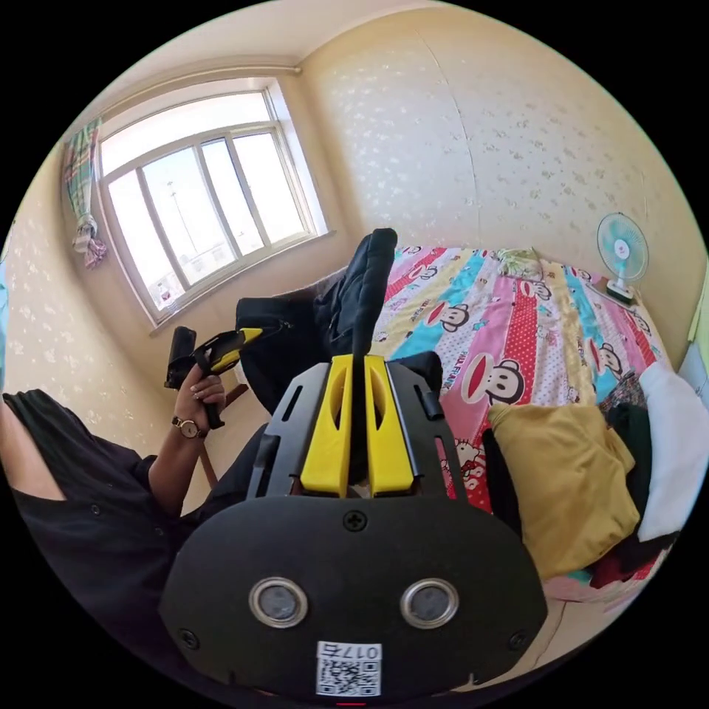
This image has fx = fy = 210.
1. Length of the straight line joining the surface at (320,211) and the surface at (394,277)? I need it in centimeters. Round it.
Looks like 117 centimeters.
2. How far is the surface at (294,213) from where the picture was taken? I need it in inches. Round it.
Somewhere near 66 inches.
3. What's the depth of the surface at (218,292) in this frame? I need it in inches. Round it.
Maybe 51 inches.
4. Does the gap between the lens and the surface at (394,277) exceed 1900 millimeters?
no
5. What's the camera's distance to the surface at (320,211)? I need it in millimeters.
Close to 1623 millimeters.
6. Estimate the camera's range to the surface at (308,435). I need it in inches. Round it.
That's 3 inches.
